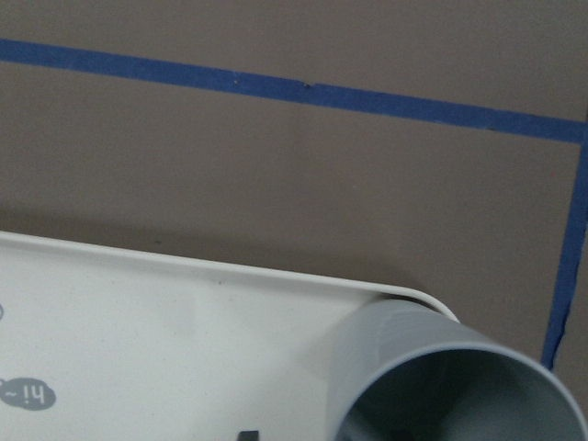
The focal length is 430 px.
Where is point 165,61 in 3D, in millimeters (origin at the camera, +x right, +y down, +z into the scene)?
(-58, -73, 193)

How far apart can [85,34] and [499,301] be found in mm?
227

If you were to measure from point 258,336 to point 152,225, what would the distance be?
0.237 ft

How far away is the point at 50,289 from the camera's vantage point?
20.1 centimetres

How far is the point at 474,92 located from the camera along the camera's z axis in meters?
0.19

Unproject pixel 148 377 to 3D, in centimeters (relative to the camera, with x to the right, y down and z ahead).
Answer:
(-7.0, 7.4, 20.5)

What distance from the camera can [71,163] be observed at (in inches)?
7.78

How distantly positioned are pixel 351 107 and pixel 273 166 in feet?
0.15

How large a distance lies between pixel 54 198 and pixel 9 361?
8.2 centimetres

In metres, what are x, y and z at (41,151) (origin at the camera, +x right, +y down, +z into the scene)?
(-0.117, -0.033, 0.197)

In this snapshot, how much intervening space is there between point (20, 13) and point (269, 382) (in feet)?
0.67

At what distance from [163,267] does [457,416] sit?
0.15 meters

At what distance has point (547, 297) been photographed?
0.664ft

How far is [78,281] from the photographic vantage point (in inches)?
7.89

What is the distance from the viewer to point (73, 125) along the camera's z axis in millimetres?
196

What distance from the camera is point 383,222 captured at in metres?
0.20

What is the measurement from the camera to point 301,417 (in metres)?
0.21

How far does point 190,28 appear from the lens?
192 mm
